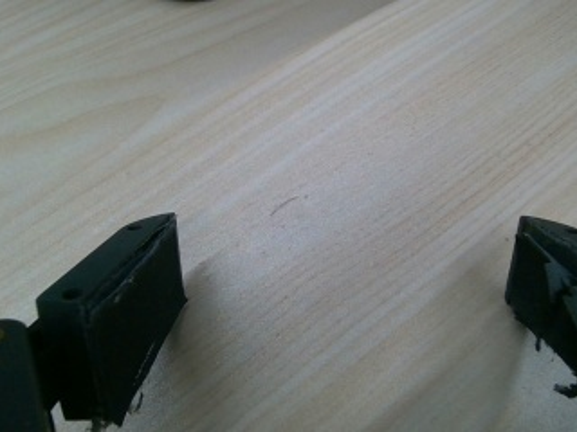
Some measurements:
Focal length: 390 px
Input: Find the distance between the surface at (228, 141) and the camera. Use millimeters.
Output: approximately 125 mm
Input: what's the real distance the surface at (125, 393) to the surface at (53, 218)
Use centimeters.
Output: approximately 6.9 cm
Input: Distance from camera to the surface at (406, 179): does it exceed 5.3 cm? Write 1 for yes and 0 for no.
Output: 1
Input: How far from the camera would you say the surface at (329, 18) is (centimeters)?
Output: approximately 15.1 cm
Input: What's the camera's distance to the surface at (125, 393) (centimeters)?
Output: approximately 6.8 cm
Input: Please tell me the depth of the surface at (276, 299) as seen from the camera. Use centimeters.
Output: approximately 10.1 cm
